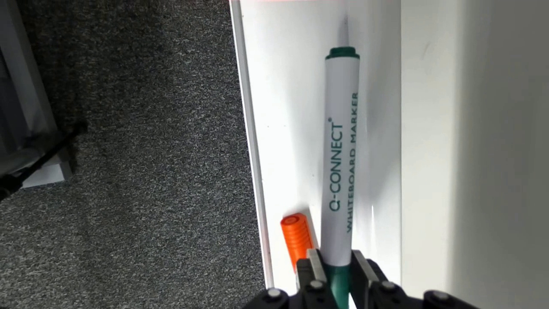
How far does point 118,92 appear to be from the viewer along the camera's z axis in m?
0.81

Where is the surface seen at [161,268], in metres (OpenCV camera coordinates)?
(-0.436, 0.463, 1.183)

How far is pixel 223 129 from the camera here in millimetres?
925

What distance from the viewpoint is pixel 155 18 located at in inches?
28.91

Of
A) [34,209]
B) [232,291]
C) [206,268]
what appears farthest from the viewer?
[232,291]

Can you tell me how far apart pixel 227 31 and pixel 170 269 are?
0.94m

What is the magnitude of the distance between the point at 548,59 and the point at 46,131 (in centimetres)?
103.1

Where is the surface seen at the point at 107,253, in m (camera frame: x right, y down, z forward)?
(-0.604, 0.370, 1.089)

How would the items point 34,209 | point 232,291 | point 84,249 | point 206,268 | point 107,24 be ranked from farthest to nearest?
point 232,291 → point 206,268 → point 84,249 → point 34,209 → point 107,24

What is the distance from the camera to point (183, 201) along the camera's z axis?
103.4 cm

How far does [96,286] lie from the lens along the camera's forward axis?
3.814ft

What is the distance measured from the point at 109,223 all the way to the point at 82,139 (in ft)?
1.08

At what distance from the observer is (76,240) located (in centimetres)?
103.0

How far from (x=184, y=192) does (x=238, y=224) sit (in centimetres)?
25.7

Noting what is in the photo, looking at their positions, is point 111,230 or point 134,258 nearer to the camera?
point 111,230

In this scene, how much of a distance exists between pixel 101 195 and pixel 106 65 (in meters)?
0.43

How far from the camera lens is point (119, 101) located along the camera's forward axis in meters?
0.82

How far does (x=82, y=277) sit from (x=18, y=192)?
16.67 inches

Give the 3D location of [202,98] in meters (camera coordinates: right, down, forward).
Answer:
(-0.198, -0.164, 0.861)

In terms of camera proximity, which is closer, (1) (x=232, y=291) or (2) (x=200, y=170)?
(2) (x=200, y=170)

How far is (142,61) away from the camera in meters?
0.78

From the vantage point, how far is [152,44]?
76.4 cm

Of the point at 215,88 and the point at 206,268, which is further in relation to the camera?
the point at 206,268
